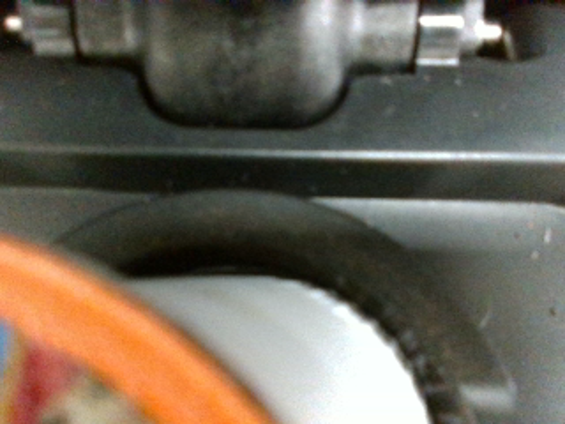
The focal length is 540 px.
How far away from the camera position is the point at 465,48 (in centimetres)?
6.2

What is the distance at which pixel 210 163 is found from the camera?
0.196ft

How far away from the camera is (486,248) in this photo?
6.4 cm

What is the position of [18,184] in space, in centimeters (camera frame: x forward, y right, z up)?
(6.6, -3.3, 0.3)

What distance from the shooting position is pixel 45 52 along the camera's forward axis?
0.062m

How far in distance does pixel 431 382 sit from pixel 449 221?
0.067 ft

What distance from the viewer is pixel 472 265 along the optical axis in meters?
0.063

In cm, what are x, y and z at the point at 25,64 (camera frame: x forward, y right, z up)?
(6.1, -3.0, 1.7)

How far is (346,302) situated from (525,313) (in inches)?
0.87

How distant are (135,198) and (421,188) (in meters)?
0.034

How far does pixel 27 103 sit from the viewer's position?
6.0cm

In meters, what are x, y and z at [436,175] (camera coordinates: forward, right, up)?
(0.061, 0.016, 0.004)

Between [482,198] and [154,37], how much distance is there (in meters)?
0.042

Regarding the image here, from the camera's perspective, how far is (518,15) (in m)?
0.065

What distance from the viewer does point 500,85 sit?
6.0cm

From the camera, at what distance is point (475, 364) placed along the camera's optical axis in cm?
5.2

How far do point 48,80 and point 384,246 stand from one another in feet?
0.135
